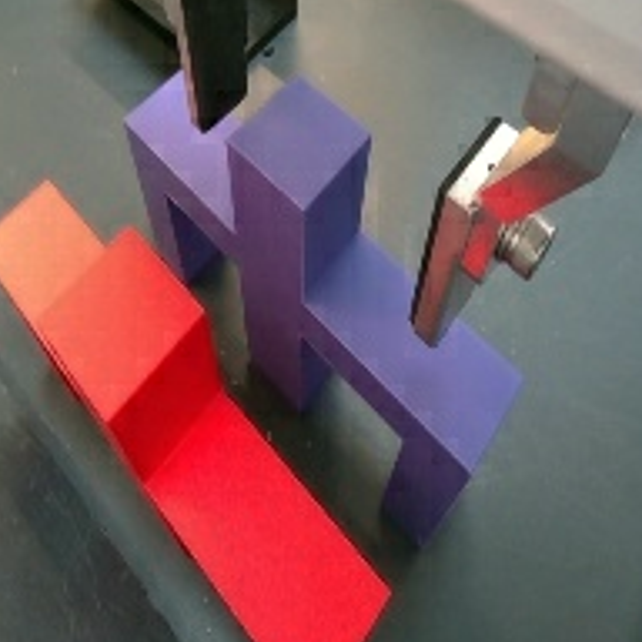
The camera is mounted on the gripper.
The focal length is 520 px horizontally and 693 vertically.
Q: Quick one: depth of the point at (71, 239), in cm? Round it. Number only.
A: 17
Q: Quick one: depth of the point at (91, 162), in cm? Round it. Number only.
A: 27
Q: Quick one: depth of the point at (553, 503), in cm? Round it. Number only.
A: 21
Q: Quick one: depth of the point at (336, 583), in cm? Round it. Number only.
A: 13
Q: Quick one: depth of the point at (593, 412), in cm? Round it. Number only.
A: 23
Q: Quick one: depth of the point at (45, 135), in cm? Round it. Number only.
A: 28
